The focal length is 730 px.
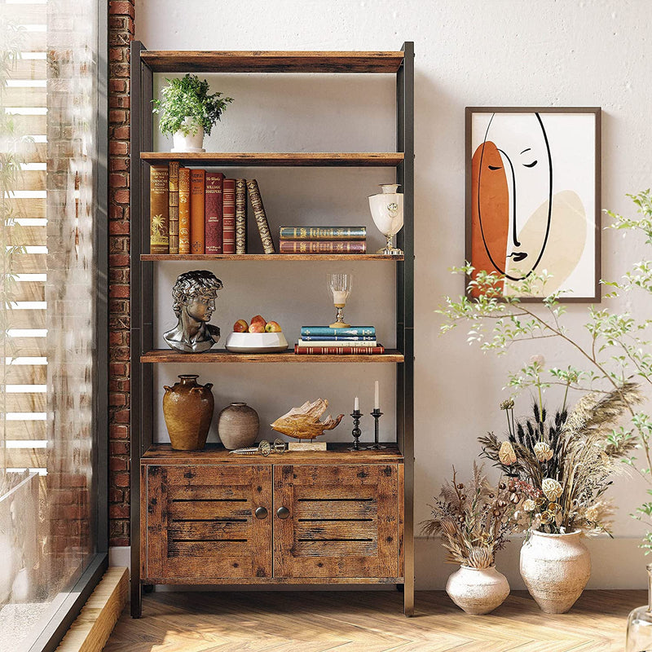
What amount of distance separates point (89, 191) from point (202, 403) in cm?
91

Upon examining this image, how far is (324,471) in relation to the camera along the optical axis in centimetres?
267

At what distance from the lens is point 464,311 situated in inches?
108

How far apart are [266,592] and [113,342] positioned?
1191 mm

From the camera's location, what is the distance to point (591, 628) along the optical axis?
2.61m

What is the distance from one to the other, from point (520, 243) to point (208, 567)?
5.82 feet

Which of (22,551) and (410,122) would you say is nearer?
(22,551)

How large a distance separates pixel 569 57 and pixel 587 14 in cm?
19

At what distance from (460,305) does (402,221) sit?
43 centimetres

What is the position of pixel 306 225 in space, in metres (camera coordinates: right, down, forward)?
(-0.08, -0.42, 3.01)

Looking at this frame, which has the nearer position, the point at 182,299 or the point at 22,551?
the point at 22,551

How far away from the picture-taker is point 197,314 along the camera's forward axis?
107 inches

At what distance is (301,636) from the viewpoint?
2.56 meters

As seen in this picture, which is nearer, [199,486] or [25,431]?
[25,431]

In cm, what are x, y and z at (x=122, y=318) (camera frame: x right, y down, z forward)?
(-82, -3, 294)

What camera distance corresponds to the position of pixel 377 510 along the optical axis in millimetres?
2664

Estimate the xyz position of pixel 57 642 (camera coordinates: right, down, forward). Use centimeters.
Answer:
(-80, 94, 217)

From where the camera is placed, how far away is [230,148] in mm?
2984

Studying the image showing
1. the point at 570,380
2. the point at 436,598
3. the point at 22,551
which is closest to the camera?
the point at 22,551

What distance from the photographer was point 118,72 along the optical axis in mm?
2898

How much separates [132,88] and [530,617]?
96.4 inches

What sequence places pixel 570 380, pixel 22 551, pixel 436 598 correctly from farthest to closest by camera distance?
pixel 436 598
pixel 570 380
pixel 22 551

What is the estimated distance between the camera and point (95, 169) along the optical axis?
282 cm
